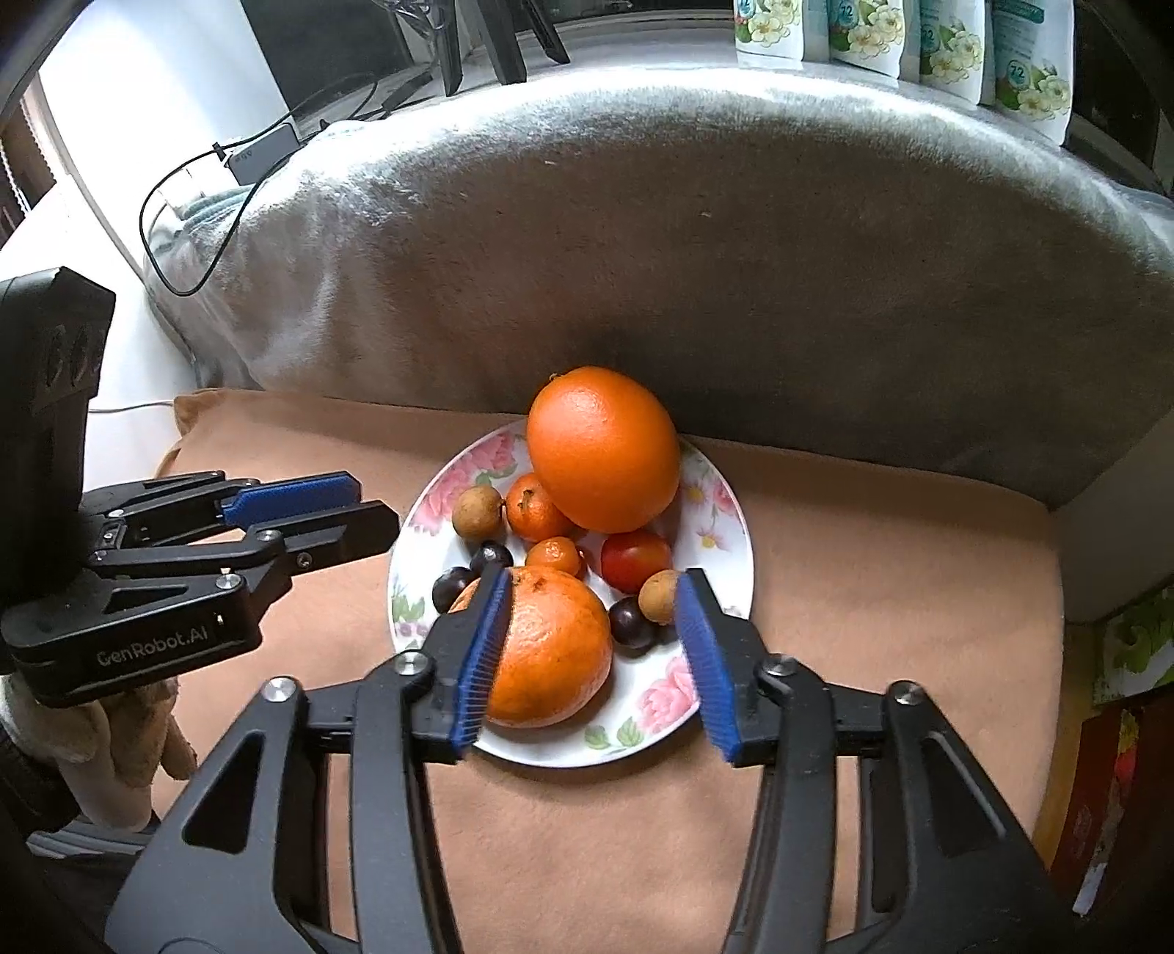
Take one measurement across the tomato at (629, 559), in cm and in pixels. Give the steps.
Physical size ≈ 3.3 cm
Edge pixels: (604, 579), (661, 536)
Size in the image = √((661 - 604)² + (579 - 536)²) = 71 px
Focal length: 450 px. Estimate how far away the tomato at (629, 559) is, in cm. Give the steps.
Distance = focal length × physical size / size in the image = 450 × 3.3 / 71 = 20.9 cm
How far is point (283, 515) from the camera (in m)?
0.15
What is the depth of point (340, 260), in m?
0.18
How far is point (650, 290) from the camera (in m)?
0.17
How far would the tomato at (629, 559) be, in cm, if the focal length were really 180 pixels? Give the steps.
Distance = focal length × physical size / size in the image = 180 × 3.3 / 71 = 8.4 cm
